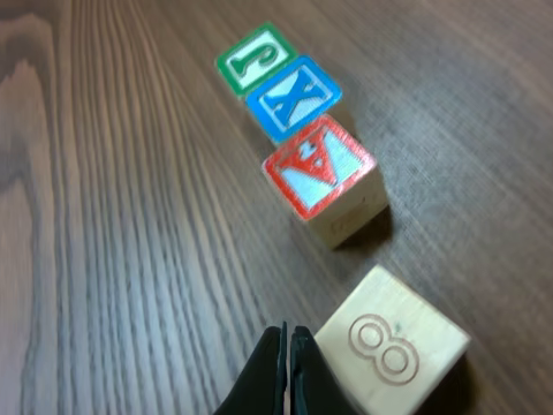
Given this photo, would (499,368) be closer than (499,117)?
Yes

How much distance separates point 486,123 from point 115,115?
19.8 centimetres

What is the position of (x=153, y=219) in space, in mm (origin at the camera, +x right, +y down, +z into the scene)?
(-59, 6, 181)

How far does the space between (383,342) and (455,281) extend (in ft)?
0.139

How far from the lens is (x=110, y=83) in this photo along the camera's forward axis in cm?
24.3

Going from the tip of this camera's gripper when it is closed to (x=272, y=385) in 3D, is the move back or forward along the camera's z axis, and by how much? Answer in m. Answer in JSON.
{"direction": "back", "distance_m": 0.031}

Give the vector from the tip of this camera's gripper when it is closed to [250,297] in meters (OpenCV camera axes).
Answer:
(-0.013, 0.000, 0.051)

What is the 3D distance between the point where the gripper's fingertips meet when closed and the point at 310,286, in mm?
45

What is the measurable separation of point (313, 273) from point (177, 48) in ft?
0.552

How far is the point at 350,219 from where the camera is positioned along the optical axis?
0.128 m

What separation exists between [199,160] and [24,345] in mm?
122

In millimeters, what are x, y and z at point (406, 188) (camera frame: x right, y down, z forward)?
(49, -7, 138)

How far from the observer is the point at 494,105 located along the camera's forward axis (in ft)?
0.452

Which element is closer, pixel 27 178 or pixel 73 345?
pixel 73 345

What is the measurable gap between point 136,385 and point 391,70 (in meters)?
0.169

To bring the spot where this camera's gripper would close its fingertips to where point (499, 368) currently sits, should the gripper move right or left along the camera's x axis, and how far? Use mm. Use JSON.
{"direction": "right", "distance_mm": 62}

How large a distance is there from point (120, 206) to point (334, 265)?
0.387ft

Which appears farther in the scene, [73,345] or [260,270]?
[73,345]

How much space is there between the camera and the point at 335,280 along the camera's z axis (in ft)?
0.443

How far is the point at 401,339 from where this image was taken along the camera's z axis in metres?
0.092

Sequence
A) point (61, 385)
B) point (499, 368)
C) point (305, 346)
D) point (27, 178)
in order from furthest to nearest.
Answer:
point (27, 178), point (61, 385), point (499, 368), point (305, 346)

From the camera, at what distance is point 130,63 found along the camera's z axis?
24.3cm

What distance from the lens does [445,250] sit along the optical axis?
0.408ft

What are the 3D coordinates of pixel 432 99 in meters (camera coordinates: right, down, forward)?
(0.063, -0.044, 0.149)

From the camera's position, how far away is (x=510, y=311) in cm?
11.0

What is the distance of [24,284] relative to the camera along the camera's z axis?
0.654ft

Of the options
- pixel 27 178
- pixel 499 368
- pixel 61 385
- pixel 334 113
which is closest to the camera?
pixel 499 368
